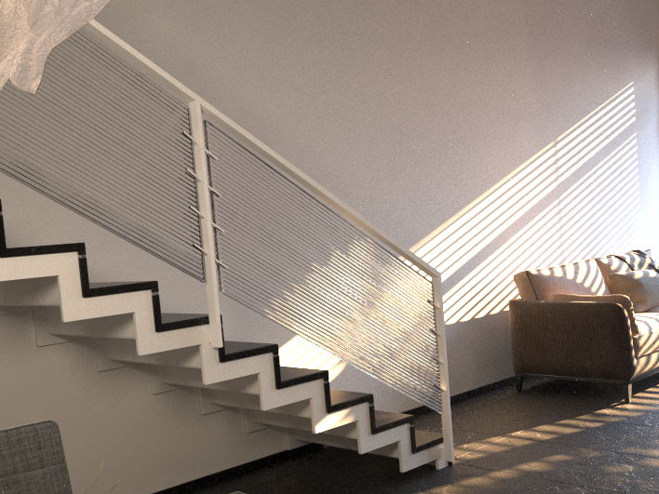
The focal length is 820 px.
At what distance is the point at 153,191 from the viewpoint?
10.3 ft

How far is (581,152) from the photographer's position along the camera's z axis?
7.41 meters

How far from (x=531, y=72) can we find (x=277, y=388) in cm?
430

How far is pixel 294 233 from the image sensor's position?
12.0 feet

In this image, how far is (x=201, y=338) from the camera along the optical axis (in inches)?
131

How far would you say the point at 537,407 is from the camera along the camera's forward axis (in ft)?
18.5

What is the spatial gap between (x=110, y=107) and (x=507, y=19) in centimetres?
442

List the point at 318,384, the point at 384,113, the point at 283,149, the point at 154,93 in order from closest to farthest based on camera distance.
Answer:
the point at 154,93
the point at 318,384
the point at 283,149
the point at 384,113

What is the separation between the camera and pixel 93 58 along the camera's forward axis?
9.83 ft

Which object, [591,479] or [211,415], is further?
[211,415]

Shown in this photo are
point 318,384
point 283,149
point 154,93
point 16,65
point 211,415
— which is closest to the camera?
point 16,65

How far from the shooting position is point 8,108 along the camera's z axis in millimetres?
2762

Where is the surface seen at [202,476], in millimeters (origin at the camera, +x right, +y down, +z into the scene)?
(-688, 1244, 4377)

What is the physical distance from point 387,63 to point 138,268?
2.39 meters

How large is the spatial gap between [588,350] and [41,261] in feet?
13.2

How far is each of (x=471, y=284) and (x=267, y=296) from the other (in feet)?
9.74

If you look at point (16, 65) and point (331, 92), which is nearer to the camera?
point (16, 65)

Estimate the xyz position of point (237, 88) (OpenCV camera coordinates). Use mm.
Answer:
(-517, -887, 4686)

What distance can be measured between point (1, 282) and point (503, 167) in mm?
4227

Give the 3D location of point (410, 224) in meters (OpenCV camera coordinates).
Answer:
(0.55, -0.15, 5.71)

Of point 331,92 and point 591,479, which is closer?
point 591,479

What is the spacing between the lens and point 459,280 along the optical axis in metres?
6.08

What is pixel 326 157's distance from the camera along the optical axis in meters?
5.16
